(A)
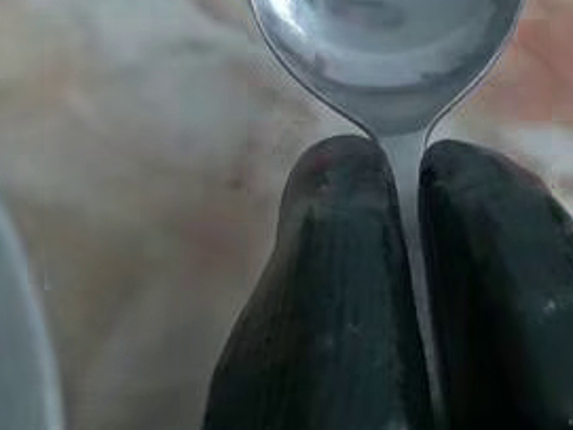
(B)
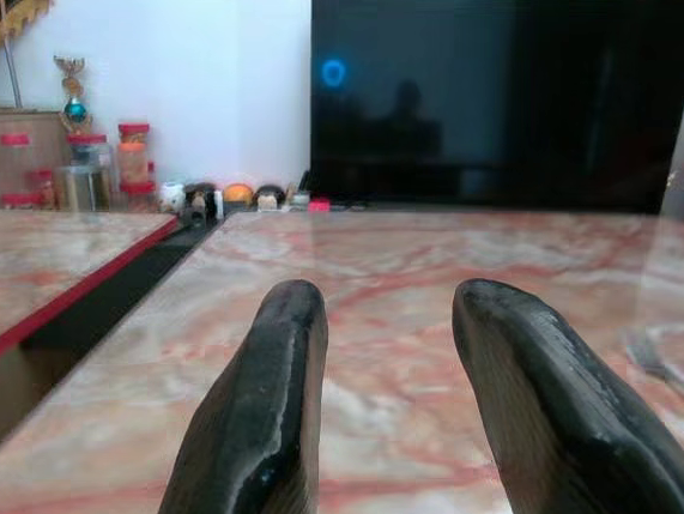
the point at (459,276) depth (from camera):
59.9cm
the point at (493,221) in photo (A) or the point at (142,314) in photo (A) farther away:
The point at (142,314) in photo (A)
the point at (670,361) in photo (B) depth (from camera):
40.3cm
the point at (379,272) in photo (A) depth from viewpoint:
6.9cm
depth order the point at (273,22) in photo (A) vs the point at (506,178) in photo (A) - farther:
The point at (273,22) in photo (A)
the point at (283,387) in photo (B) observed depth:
6.2cm
